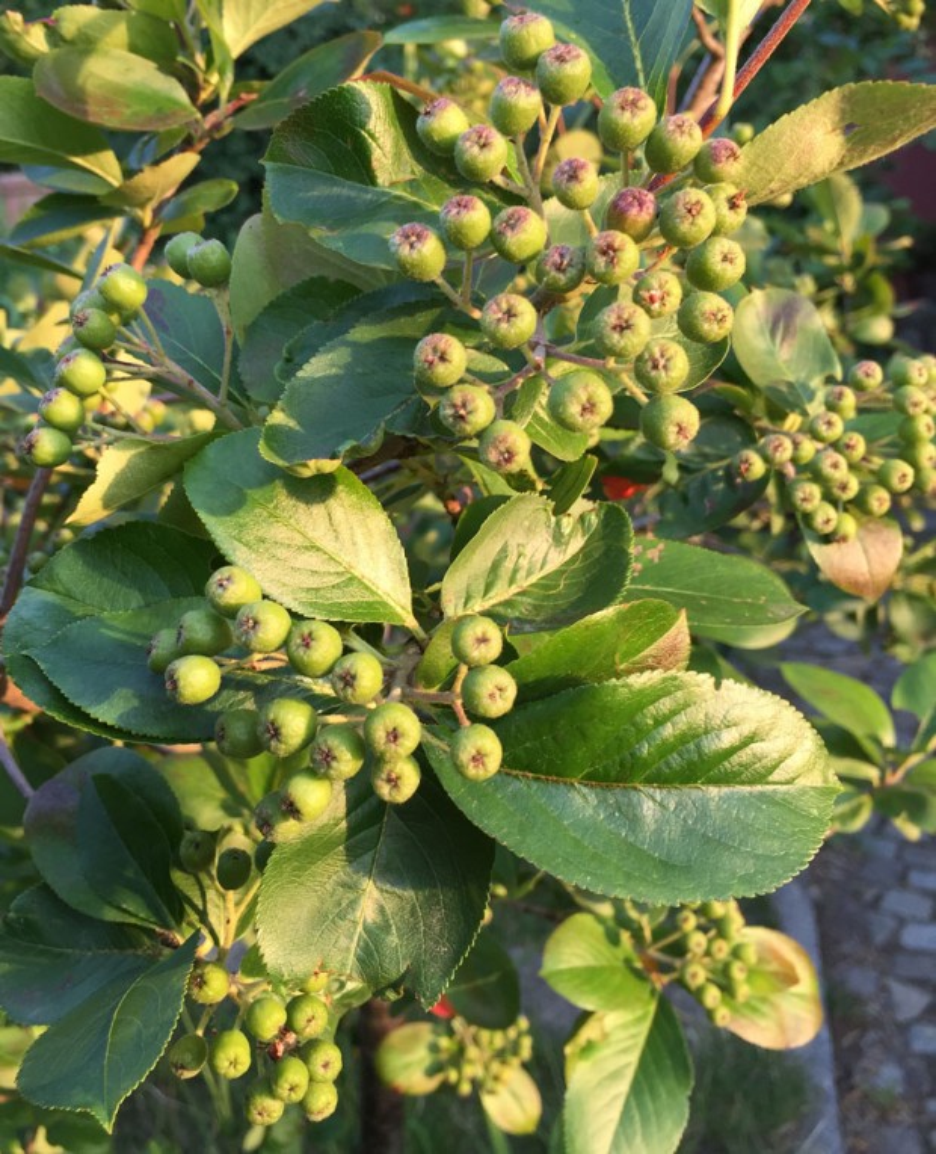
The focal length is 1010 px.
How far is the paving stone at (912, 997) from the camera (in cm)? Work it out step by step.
Opposite edges: (890, 998), (932, 998)
Actual size: about 3.7 cm
Apparent size = 932 - 890 = 42 px
Distance = focal length * actual size / apparent size = 1010 * 3.7 / 42 = 89.0 cm
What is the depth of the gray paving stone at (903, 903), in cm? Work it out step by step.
Opposite edges: (881, 900), (932, 911)
Actual size: about 5.2 cm
Apparent size = sqrt((932 - 881)^2 + (911 - 900)^2) = 52 px
Distance = focal length * actual size / apparent size = 1010 * 5.2 / 52 = 101.0 cm
